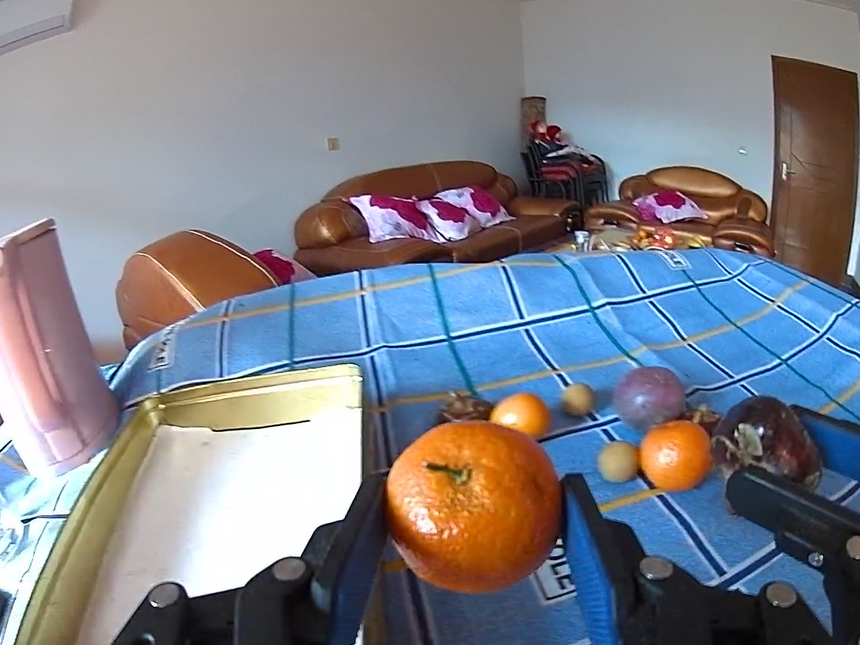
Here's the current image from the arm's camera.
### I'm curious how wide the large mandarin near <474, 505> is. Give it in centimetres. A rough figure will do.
Around 4 cm across.

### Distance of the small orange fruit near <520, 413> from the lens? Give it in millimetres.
I'd say 292 mm.

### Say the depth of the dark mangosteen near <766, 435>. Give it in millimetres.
Approximately 106 mm.

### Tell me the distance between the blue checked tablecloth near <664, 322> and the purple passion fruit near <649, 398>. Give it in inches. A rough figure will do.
8 in or so.

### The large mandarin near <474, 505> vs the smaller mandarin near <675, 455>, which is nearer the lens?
I'd say the large mandarin.

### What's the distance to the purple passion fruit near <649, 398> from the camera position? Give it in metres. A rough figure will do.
Approximately 0.28 m.

